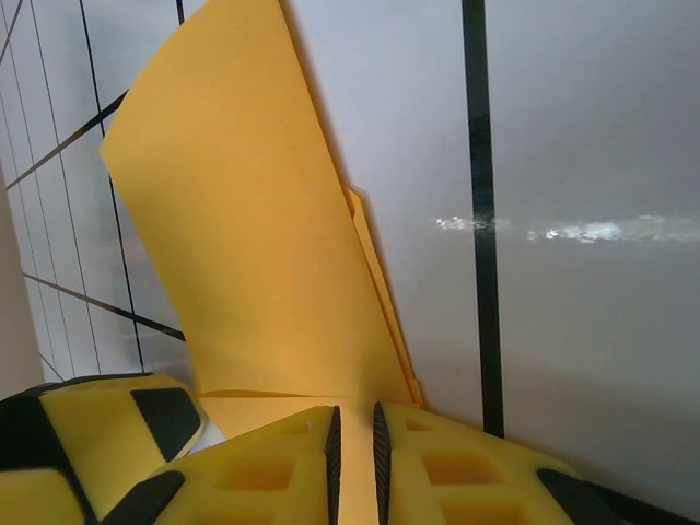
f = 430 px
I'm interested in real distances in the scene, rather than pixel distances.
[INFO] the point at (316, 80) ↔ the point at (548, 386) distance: 77 millimeters
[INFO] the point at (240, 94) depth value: 109 millimeters
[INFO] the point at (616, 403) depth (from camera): 62 millimeters
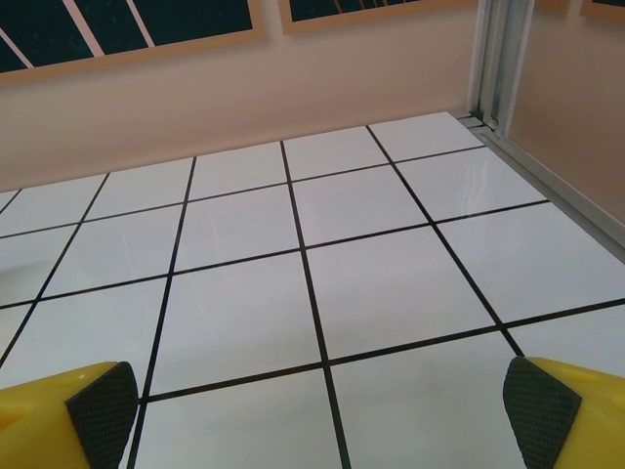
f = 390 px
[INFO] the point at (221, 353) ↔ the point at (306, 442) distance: 74 millimeters
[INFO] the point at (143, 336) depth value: 242 millimeters
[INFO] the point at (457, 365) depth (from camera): 200 millimeters
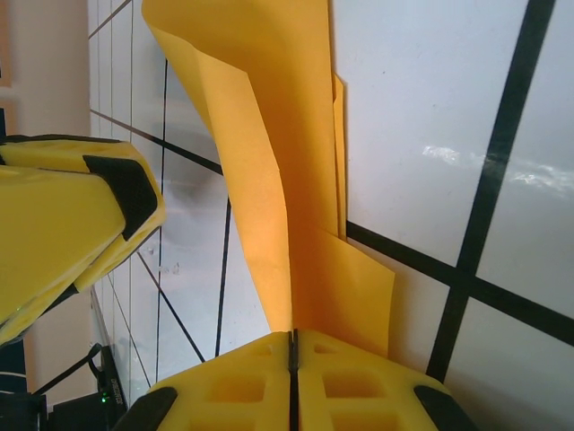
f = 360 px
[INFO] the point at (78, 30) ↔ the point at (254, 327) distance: 591 millimeters
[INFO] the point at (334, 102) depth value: 90 millimeters
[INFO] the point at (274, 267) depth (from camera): 100 millimeters
